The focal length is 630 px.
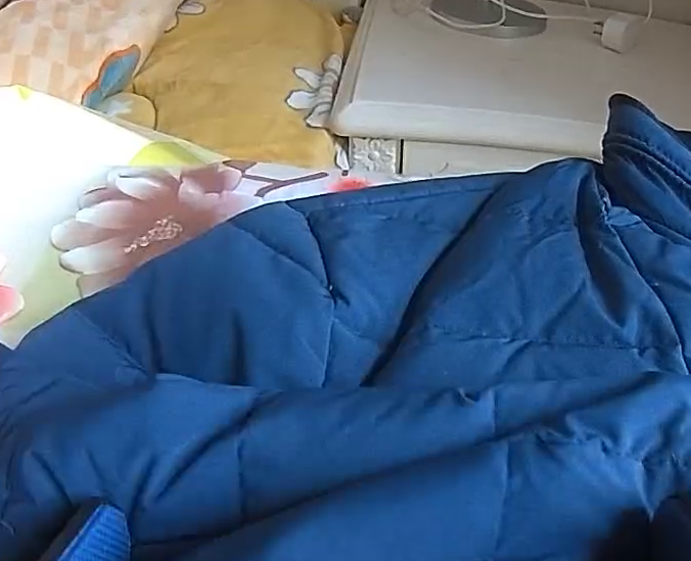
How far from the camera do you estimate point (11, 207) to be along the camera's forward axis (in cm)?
21.8

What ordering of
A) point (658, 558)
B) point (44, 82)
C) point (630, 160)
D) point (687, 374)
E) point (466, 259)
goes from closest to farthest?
point (658, 558) < point (687, 374) < point (466, 259) < point (630, 160) < point (44, 82)

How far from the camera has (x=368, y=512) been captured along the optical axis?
0.105 metres

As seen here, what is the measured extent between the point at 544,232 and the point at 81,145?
18.9 centimetres

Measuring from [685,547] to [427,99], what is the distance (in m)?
0.549

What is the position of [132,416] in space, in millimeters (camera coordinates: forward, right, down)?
(117, -42, 26)

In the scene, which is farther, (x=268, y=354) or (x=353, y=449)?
(x=268, y=354)

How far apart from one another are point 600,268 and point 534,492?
84 millimetres

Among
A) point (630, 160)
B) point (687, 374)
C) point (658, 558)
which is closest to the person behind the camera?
point (658, 558)

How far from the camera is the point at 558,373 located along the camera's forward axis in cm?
14.0

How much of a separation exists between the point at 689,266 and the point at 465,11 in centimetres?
66.9

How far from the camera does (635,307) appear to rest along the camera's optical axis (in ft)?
0.514

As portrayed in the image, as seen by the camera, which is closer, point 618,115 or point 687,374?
point 687,374

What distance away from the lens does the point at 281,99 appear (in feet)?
2.021

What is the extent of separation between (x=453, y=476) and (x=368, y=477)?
0.016 m

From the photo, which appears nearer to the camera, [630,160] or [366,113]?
[630,160]

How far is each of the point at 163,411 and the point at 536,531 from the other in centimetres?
7.4

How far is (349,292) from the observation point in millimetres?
165

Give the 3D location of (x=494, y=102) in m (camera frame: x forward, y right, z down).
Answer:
(0.590, 0.143, -0.175)

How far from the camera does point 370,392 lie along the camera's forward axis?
0.126 metres

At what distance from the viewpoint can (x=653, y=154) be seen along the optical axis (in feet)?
0.657

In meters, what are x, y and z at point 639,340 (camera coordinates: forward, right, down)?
(0.148, 0.075, 0.015)

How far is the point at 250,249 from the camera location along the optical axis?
175 millimetres
